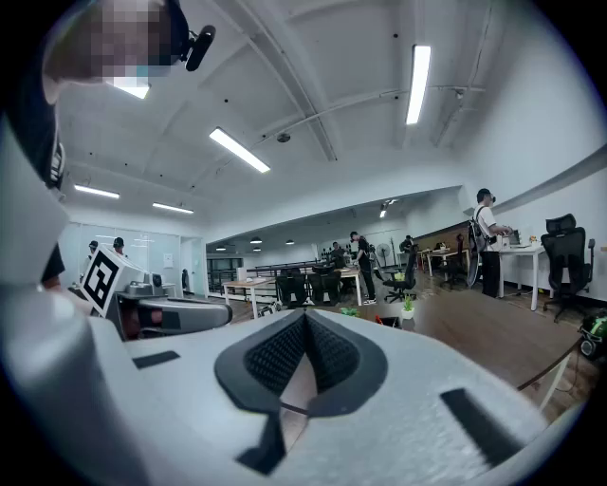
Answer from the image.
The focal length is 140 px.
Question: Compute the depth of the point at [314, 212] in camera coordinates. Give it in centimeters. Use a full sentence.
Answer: The camera sees the point at [314, 212] at a depth of 337.3 cm.

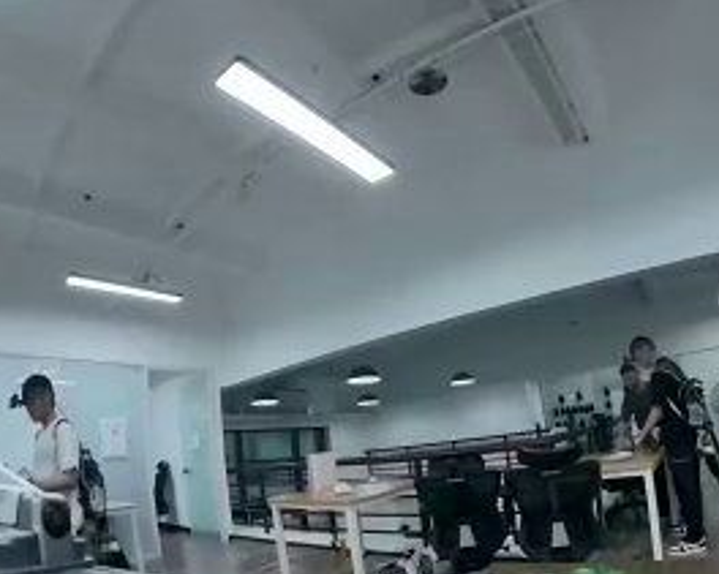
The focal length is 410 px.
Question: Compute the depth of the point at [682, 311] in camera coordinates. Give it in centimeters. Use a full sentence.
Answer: The camera sees the point at [682, 311] at a depth of 417.7 cm.

